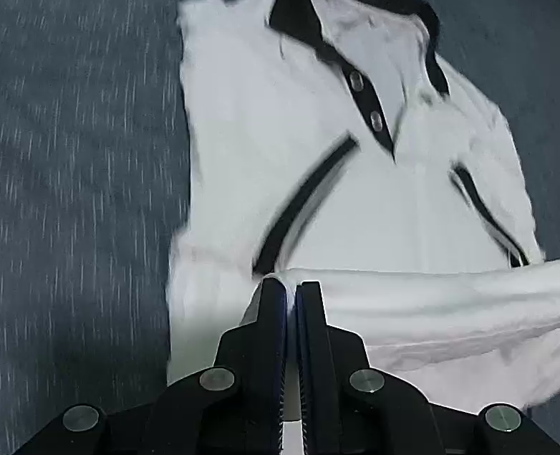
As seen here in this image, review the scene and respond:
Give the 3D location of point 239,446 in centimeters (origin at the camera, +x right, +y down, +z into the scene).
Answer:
(-0.7, 3.7, 6.8)

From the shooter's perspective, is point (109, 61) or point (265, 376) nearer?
point (265, 376)

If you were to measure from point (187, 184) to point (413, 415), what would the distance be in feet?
0.846

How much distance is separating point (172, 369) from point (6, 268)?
118 millimetres

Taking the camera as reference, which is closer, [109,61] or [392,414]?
[392,414]

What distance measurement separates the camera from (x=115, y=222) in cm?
27.1

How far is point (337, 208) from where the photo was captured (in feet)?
1.160

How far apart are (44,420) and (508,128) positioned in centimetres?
59.7

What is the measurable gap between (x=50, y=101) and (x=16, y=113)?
0.088 ft

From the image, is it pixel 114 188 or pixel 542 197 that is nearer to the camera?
pixel 114 188

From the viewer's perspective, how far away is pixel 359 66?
42.7 cm

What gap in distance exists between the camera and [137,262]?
0.271m

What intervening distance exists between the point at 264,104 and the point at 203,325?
0.179 meters

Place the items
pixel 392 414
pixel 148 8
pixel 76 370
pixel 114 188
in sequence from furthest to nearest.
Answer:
1. pixel 148 8
2. pixel 114 188
3. pixel 76 370
4. pixel 392 414

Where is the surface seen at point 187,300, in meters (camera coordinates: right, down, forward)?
(-0.059, 0.047, 0.273)

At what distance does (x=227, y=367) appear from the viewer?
0.276ft

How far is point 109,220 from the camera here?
270 mm

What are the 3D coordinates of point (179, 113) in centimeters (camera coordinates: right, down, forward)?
(-7.6, -8.5, 31.8)

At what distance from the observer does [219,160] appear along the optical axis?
31.2 centimetres

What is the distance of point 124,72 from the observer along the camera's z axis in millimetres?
306

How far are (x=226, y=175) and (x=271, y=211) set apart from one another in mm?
41

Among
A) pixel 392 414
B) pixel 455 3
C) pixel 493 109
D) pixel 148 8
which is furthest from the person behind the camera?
pixel 455 3

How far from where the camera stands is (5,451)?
7.49 inches
